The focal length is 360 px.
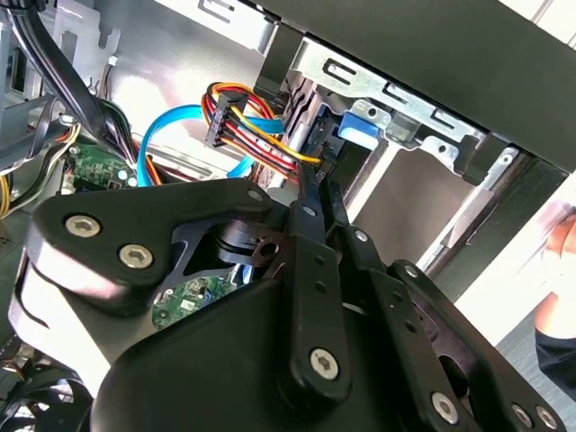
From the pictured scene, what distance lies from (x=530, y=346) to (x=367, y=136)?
1.960 meters

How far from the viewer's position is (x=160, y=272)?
0.071m

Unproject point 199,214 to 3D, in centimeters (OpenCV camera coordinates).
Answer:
(-2.3, 0.0, 9.2)

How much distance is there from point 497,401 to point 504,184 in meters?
0.098

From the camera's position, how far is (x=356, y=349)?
0.080 m

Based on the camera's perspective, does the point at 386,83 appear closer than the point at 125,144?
Yes

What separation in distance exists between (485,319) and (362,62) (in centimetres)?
40.5

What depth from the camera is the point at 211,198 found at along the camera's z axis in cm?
10.0

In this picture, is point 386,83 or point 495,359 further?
point 386,83

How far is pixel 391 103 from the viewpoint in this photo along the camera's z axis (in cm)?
13.4

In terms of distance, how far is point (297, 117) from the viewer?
196 millimetres

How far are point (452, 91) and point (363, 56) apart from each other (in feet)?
0.116

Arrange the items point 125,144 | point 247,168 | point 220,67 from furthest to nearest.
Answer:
point 220,67
point 247,168
point 125,144

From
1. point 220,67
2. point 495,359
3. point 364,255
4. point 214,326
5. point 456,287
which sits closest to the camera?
point 214,326

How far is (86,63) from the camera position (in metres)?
0.224

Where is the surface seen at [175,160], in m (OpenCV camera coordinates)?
(-0.100, -0.047, 0.317)

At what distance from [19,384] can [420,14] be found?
1.407ft

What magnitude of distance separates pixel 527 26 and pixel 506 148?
46mm

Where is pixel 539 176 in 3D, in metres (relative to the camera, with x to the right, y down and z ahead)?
(0.103, -0.015, 0.144)

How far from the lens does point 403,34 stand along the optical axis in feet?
0.390

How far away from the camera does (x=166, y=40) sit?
0.273 m

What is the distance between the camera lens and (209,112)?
0.155 meters

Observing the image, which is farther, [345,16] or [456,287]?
[456,287]
